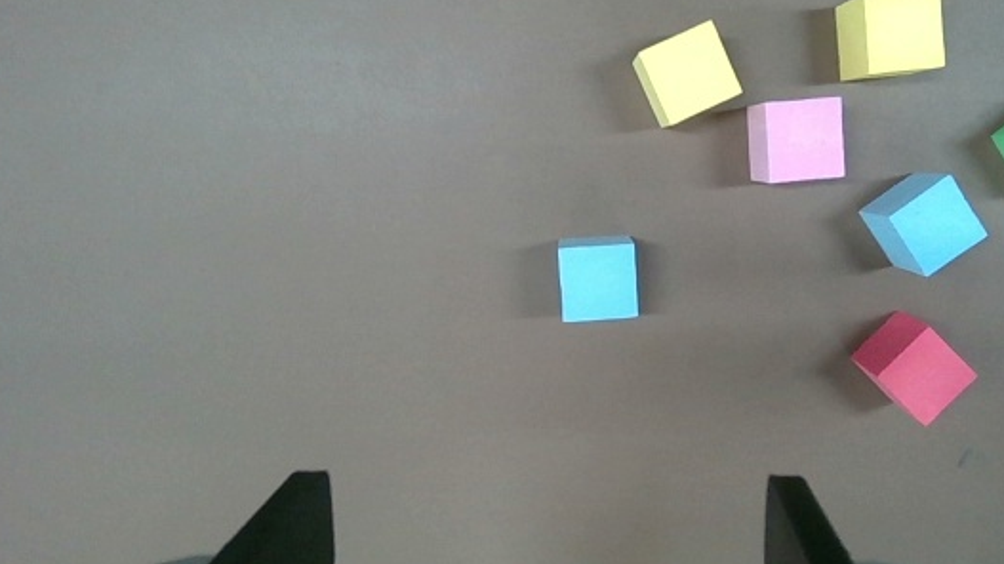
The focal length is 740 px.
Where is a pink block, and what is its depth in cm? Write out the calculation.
Location: (903, 355)
Endpoints: (878, 329), (949, 401)
Apparent size = √((949 - 878)² + (401 - 329)²) = 101 px
Real size ≈ 8.0 cm
Distance = focal length × real size / apparent size = 740 × 8.0 / 101 = 58.6 cm
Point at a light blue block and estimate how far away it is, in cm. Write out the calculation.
Location: (924, 221)
Endpoints: (884, 249), (964, 197)
Apparent size = √((964 - 884)² + (249 - 197)²) = 95 px
Real size ≈ 7.4 cm
Distance = focal length × real size / apparent size = 740 × 7.4 / 95 = 57.6 cm
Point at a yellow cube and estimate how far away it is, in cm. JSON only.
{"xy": [890, 29], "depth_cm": 56.7}
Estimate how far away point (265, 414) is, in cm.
64.5
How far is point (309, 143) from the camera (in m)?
0.62
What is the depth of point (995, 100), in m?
0.64
